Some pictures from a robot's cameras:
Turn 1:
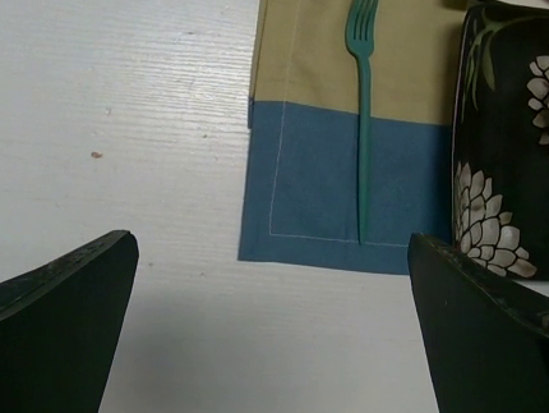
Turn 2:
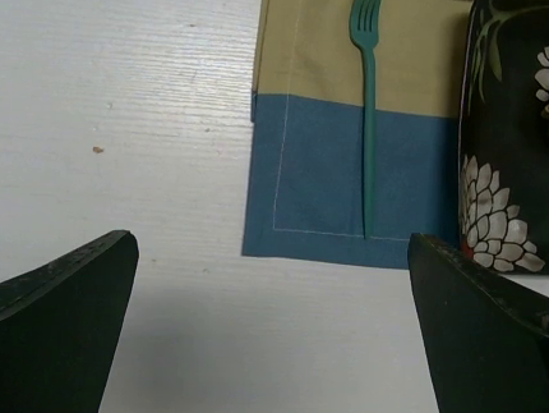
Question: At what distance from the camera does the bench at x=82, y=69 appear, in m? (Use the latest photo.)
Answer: 0.319m

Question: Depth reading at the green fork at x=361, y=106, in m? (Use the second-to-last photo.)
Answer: 0.348m

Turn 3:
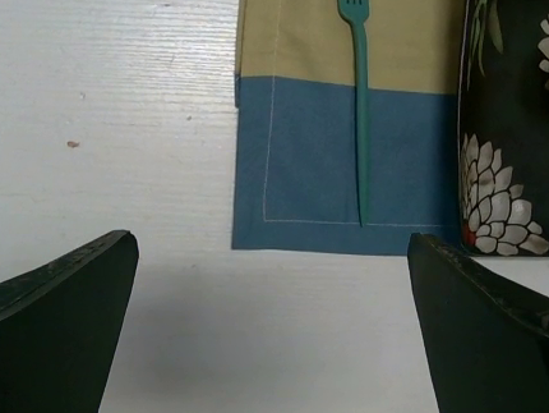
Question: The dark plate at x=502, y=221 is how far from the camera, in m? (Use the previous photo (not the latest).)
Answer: 0.354m

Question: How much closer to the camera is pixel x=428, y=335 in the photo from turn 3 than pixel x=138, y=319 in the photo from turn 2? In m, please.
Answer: 0.200m

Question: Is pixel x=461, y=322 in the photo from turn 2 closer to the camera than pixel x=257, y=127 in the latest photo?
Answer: yes

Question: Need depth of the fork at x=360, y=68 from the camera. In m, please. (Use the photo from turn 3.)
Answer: 0.318m

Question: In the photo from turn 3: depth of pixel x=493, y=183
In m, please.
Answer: 0.333m

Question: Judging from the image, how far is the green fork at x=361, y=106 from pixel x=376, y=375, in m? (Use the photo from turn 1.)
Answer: 0.192m

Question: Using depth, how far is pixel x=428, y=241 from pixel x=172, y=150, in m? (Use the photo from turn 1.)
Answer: 0.232m

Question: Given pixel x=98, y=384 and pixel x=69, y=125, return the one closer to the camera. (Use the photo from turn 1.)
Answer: pixel x=98, y=384

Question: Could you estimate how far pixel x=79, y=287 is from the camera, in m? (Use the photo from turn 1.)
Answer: 0.115m

